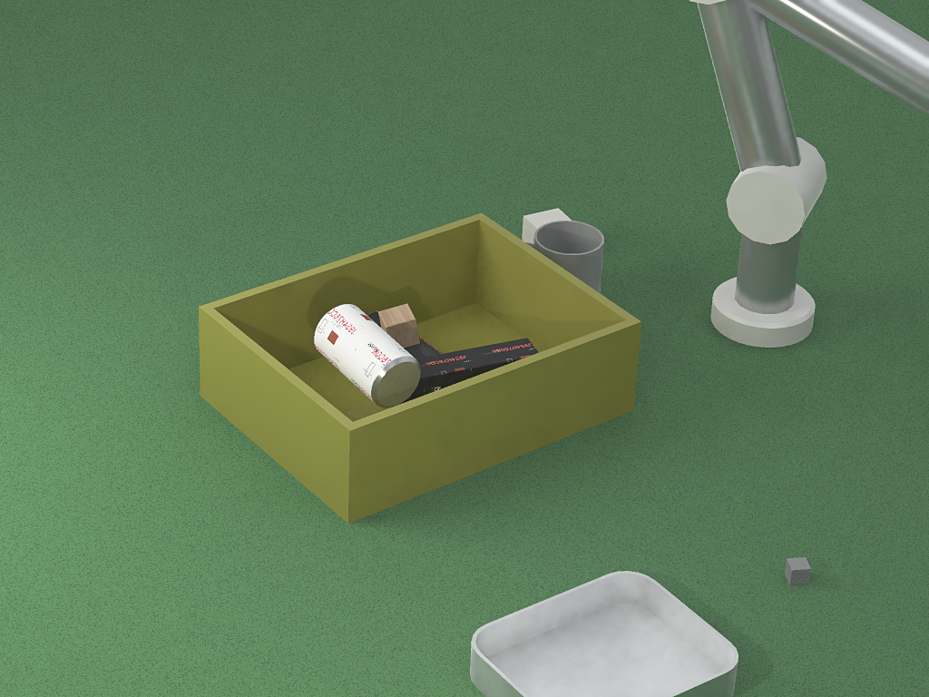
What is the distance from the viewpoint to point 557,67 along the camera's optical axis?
373.7cm

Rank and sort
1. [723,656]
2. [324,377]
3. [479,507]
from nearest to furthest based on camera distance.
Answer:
1. [723,656]
2. [479,507]
3. [324,377]

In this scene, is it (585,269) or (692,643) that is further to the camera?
(585,269)

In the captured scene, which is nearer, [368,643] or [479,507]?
[368,643]

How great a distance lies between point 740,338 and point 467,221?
35.7 centimetres

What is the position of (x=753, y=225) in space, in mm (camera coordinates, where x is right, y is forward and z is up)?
(340, 3031, 145)

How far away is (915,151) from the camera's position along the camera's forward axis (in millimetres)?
3558

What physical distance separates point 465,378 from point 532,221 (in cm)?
41.3

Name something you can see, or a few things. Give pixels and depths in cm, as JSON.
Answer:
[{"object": "cube", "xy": [400, 325], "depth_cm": 295.5}, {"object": "block", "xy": [797, 571], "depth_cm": 269.6}]

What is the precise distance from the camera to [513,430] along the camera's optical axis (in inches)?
112.77

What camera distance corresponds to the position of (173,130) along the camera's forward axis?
352.5 centimetres

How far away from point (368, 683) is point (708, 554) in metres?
0.424

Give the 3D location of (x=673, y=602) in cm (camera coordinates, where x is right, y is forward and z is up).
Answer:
(21.2, 261.2, -25.7)

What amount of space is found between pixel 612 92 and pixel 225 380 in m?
0.993

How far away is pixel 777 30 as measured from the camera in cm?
387.4

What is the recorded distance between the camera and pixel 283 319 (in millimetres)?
2977

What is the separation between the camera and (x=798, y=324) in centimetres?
309.6

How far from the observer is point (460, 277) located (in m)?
3.125
